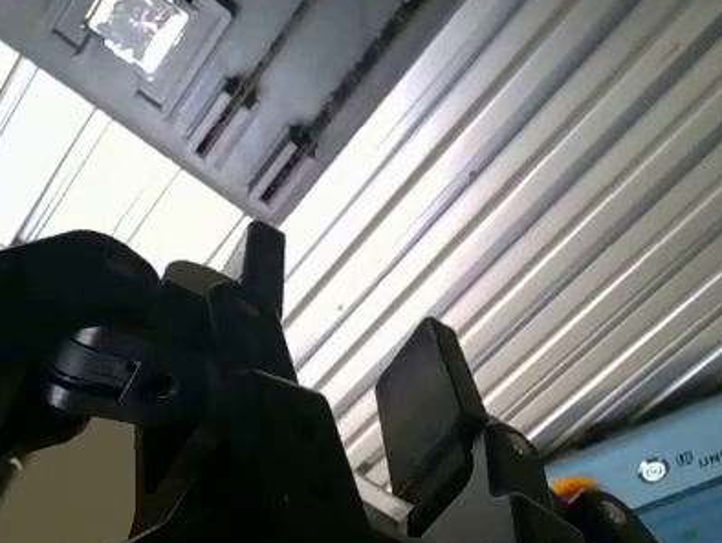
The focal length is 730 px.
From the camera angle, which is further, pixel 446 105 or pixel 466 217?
pixel 466 217

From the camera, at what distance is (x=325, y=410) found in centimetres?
9.2

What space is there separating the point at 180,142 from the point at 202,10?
0.060 metres

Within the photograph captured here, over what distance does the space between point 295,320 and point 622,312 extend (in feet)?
0.586

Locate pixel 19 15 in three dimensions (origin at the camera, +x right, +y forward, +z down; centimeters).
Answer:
(-15.0, 31.8, -11.2)

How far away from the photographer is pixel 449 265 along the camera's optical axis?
1.270 ft

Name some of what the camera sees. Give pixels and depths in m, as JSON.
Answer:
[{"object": "slatted table", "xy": [612, 167], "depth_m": 0.369}]

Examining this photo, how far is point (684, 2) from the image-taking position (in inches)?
13.32

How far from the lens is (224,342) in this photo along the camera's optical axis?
0.104 meters

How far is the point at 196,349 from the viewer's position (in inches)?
4.01

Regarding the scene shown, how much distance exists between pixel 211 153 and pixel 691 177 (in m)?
0.235

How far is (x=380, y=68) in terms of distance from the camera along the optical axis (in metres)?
0.336

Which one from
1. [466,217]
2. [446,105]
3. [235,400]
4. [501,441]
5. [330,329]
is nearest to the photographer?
[235,400]

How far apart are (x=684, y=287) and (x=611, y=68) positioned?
127 mm

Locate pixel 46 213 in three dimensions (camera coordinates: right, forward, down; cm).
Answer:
(-16.1, 36.5, -3.0)

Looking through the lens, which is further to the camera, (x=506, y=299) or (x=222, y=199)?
(x=506, y=299)

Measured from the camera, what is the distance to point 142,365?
0.096 metres

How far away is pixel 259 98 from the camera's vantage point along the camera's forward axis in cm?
33.7
